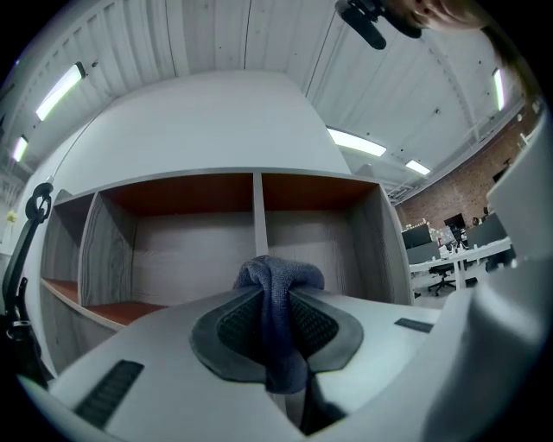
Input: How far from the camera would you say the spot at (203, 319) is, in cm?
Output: 5.4 cm or so.
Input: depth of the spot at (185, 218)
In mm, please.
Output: Depth: 264 mm.
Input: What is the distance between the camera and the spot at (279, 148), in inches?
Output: The spot at (279, 148) sits about 15.5 in away.
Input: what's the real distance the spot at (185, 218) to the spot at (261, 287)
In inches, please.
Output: Close to 10.2 in.
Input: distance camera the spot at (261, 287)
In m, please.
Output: 0.099 m from the camera.
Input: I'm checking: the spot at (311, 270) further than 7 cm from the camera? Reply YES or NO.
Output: YES.
